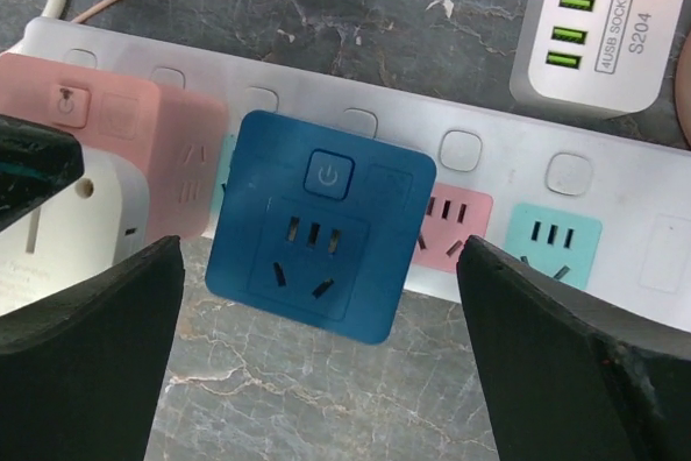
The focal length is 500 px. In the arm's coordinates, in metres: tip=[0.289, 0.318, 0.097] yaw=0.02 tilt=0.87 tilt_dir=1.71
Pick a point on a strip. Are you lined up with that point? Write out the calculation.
Strip: at (579, 182)
Where the gripper would land if lowered vertically: (320, 245)
Offset right in the picture: about 0.091 m
Offset up in the picture: about 0.018 m
Picture right, in the arm's axes = (cos(yaw), sin(yaw)) = (cos(0.02), sin(0.02)) = (1.000, 0.020)
Picture up, in the arm's axes = (-sin(yaw), cos(yaw)) = (-0.020, 1.000)
Move = offset right * picture right + offset up * picture up = 0.091 * (1.000, 0.020) + 0.018 * (-0.020, 1.000) = (0.091, 0.020) m
New position = tip + move = (0.289, 0.318) + (0.091, 0.020) = (0.380, 0.338) m
Distance to move = sqrt(0.091^2 + 0.020^2) = 0.093 m
Lined up (within 0.02 m)? 0.093 >= 0.02, so no
